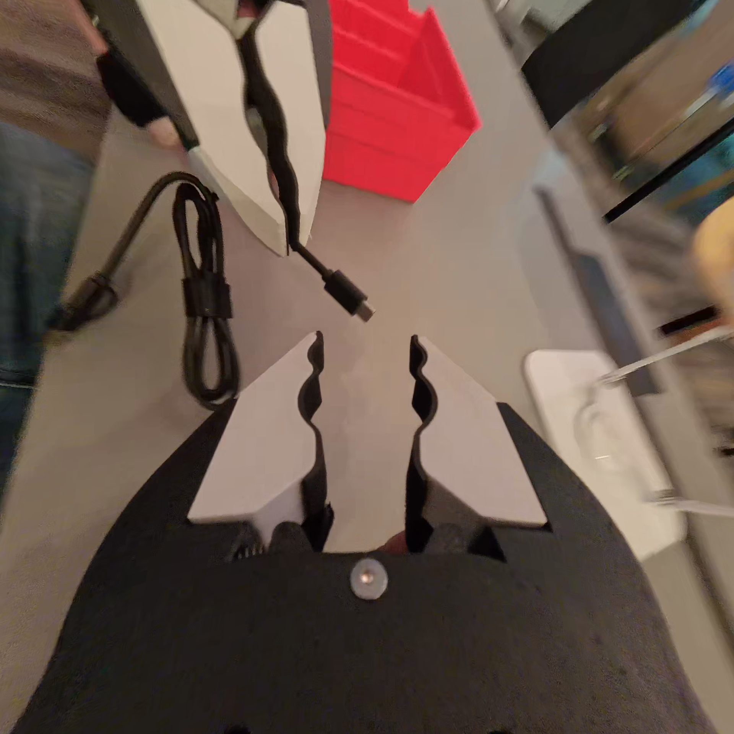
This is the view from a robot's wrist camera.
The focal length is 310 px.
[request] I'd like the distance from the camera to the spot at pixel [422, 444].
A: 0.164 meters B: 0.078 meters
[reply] B
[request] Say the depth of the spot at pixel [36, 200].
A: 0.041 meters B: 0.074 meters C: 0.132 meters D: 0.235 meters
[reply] D
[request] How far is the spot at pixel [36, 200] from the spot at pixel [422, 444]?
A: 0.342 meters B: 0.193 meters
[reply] A
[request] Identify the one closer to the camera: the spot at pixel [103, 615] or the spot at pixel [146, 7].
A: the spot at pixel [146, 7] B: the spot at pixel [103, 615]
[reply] B
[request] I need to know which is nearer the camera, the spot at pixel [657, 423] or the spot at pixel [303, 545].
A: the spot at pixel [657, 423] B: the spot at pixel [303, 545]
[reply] B
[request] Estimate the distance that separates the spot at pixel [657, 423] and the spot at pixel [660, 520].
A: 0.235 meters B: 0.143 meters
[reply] B
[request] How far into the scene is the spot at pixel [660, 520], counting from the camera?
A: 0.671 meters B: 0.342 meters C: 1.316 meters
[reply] B
